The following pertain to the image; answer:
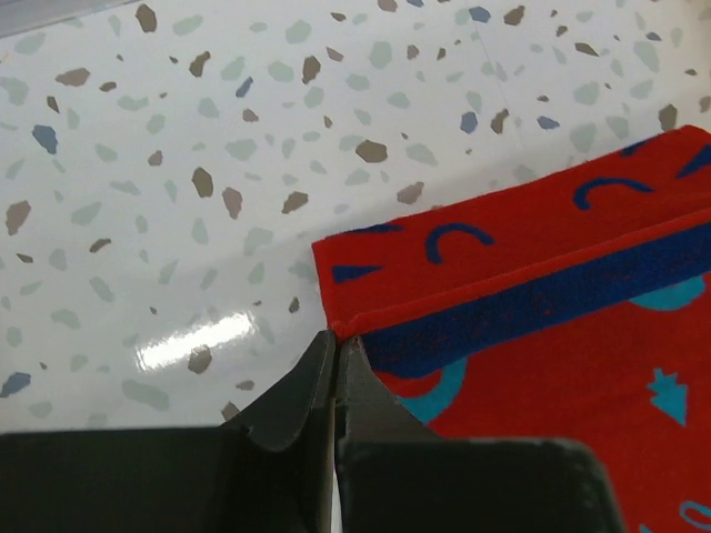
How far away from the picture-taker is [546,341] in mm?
285

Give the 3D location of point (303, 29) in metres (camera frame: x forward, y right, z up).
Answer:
(0.295, -0.040, 0.165)

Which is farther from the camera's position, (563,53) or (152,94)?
(563,53)

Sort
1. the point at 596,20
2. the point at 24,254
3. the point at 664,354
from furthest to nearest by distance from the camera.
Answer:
the point at 596,20 → the point at 664,354 → the point at 24,254

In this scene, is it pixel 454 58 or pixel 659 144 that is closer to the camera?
pixel 659 144

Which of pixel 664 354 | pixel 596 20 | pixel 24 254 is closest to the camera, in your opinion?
pixel 24 254

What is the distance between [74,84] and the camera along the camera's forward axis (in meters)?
0.280

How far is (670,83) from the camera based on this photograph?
313 mm

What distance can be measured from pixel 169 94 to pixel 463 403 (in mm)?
279

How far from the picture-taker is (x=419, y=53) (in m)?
0.300

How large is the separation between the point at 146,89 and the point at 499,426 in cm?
31.9

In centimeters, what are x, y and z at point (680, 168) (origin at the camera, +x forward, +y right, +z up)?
(25.5, 18.9, 6.1)

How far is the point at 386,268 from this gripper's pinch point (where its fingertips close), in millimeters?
104

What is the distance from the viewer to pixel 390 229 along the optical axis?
0.275m

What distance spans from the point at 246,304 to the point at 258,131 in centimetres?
11.4

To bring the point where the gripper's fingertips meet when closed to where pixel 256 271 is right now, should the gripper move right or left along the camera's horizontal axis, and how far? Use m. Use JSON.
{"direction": "left", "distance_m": 0.060}

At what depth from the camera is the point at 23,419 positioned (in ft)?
0.848

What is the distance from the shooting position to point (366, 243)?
265 mm

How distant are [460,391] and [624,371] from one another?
0.113 meters

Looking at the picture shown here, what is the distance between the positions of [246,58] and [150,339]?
195mm

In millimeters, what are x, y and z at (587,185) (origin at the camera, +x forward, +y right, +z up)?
(269, 140, 53)

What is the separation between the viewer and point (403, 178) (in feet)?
0.954

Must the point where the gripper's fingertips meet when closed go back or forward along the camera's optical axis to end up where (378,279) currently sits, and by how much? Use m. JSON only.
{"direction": "forward", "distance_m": 0.092}

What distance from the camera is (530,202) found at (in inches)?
10.72

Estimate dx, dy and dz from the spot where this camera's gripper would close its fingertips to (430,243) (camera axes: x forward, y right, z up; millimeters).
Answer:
(112, 49, 40)

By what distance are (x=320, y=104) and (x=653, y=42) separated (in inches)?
9.84

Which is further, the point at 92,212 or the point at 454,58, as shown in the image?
the point at 454,58
